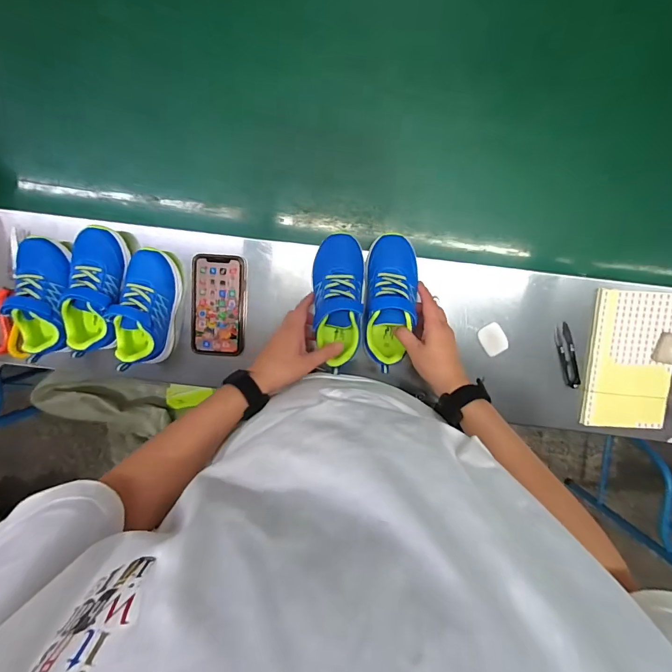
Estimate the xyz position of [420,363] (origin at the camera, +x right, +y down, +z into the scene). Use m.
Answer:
(0.108, 0.033, 0.475)

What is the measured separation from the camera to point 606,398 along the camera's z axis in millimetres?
579

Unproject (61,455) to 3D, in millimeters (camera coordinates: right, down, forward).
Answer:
(-1055, 450, 1484)

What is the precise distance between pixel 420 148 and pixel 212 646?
60.3 centimetres

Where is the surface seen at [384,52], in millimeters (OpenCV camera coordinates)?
(73, -424, 523)

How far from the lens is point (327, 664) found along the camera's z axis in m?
0.158

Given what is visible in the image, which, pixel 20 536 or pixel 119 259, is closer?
pixel 20 536

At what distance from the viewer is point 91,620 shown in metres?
0.175

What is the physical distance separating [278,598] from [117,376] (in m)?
1.054

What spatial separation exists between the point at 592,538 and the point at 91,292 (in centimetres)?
64.0

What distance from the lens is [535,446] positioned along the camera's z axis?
137.6 cm

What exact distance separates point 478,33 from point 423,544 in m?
0.645

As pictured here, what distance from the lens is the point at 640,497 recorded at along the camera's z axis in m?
1.348

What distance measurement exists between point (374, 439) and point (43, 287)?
0.523 meters

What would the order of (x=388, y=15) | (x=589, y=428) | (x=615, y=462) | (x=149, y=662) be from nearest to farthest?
(x=149, y=662)
(x=388, y=15)
(x=589, y=428)
(x=615, y=462)

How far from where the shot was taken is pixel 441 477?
0.264 meters

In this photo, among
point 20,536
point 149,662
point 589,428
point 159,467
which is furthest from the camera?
point 589,428

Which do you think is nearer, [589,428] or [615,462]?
[589,428]

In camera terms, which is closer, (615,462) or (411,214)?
(411,214)

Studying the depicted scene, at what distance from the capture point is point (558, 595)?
0.196 metres

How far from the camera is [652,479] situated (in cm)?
130.1

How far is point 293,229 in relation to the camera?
57.4 centimetres

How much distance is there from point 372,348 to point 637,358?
40.8 cm
